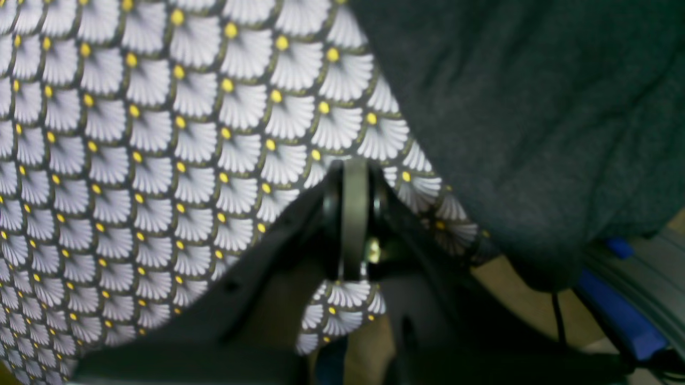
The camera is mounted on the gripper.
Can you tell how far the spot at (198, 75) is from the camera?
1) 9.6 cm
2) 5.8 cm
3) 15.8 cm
3

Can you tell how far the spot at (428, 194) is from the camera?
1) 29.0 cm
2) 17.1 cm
2

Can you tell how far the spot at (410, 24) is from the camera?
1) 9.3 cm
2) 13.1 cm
2

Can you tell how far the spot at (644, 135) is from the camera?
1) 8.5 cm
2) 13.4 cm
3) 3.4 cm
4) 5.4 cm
2

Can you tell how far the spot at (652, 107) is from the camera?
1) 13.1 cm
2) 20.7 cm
1

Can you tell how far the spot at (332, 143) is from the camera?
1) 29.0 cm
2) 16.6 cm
2

